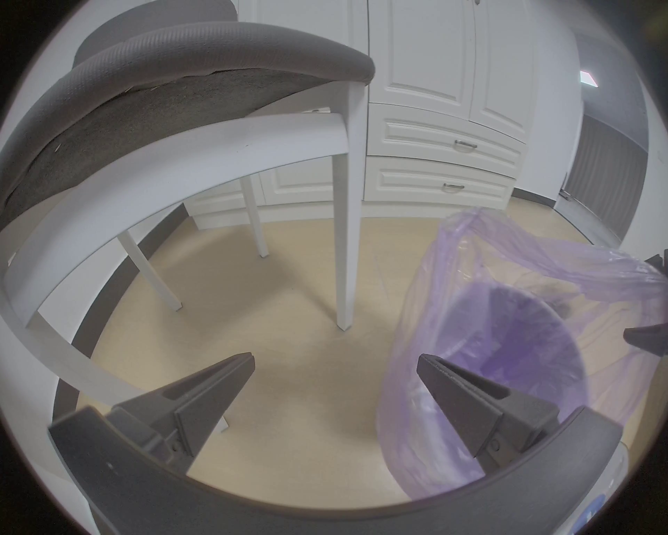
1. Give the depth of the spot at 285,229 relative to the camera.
71.7 cm
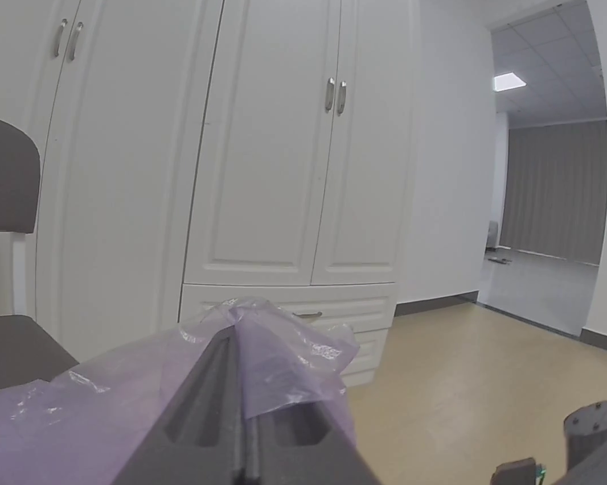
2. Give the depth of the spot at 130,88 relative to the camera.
58.4 cm
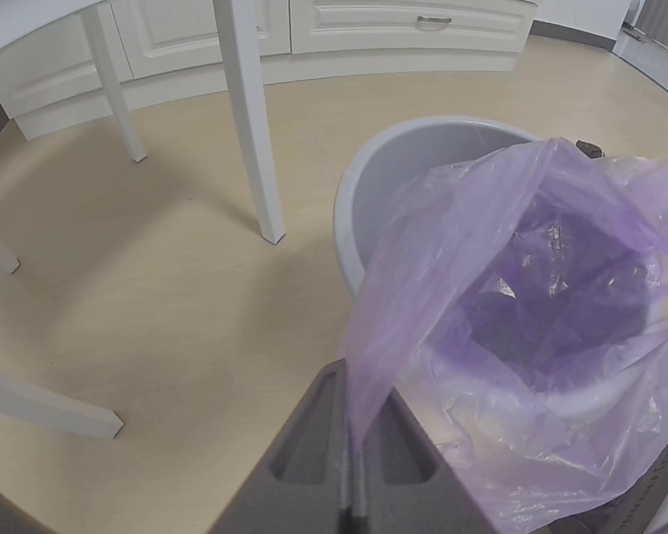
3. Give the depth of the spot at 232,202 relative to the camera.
48.1 cm
